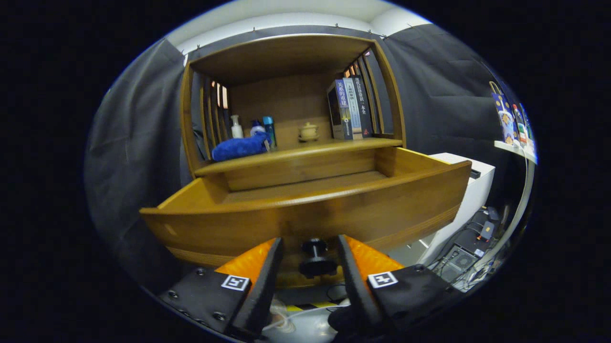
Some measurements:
The small yellow lidded cup at <309, 131> appears at a camera distance of 22.9 inches.
The range from the camera to the teal bottle at <269, 127> is 23.3 inches.
The range from the camera to the spot at pixel <268, 104> is 24.0 inches.
Comparing the countertop at <305, 151> and the white bottle at <236, 126>, the smaller distance from the camera belongs to the countertop.
The range from the camera to the spot at pixel <411, 190> is 5.8 inches.
The depth at the spot at pixel <257, 152> is 17.1 inches.
The distance from the camera to the spot at pixel <253, 123> is 23.2 inches.
